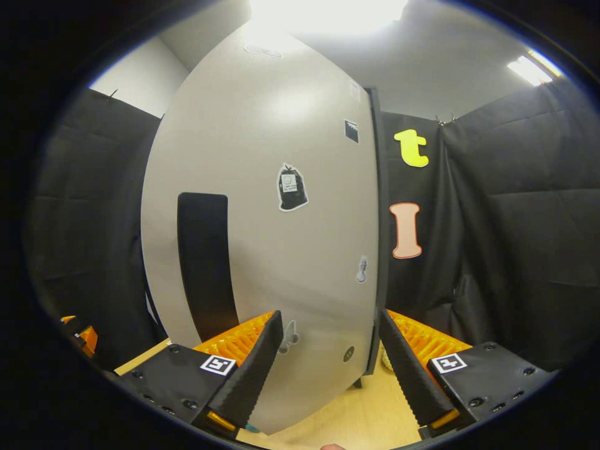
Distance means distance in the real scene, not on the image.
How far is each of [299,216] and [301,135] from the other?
9.9cm

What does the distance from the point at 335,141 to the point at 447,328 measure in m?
1.05

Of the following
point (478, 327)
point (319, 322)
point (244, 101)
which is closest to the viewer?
point (244, 101)

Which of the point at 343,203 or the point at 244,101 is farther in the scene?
the point at 343,203

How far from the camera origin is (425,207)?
0.82m

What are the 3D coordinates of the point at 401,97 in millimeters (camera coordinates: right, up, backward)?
(590, 921, -887)

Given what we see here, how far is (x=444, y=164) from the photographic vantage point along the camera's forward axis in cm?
81.2

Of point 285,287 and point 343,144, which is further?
point 343,144

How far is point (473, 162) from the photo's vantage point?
62.0cm

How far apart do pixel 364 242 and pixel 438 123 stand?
1.17 m

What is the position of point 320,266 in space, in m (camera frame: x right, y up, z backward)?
(0.022, -0.053, -0.219)

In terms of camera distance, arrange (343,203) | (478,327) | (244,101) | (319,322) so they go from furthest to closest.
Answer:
(478,327)
(343,203)
(319,322)
(244,101)

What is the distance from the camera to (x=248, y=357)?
0.08 meters

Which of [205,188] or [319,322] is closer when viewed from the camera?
[205,188]

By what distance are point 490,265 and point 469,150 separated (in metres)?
0.62

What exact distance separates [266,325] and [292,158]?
168 millimetres

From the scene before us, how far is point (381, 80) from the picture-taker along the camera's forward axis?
914 mm

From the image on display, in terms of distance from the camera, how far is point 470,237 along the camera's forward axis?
66.1cm

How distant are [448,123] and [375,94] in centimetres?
87.1

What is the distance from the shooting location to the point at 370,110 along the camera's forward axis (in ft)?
1.10

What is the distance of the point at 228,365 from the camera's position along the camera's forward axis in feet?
0.21

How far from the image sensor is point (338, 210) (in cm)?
24.5

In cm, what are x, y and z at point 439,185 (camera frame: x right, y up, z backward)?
(69.2, 23.3, -81.3)
